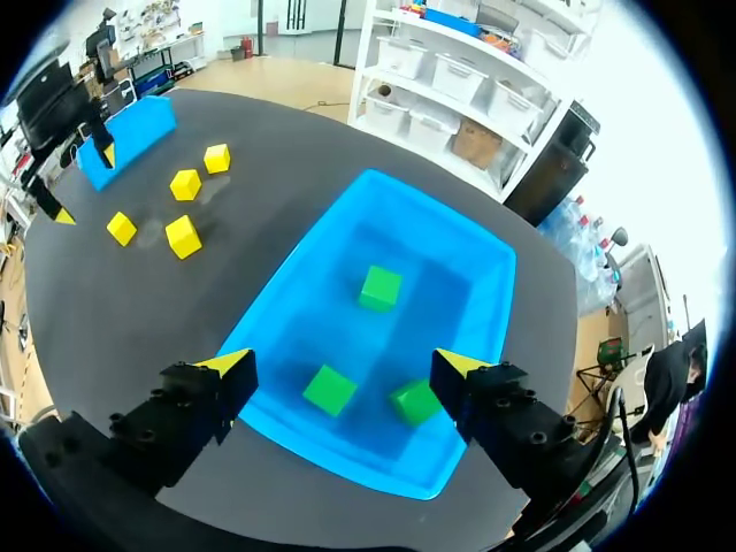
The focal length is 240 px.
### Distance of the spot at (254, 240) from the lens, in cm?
24.9 centimeters

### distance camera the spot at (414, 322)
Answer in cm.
22.5 centimeters

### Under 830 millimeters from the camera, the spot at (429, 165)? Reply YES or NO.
YES

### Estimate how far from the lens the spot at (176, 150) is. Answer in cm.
31.2 centimeters

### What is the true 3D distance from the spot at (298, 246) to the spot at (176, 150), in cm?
37.2 centimeters

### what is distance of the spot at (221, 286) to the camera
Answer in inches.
8.6 inches

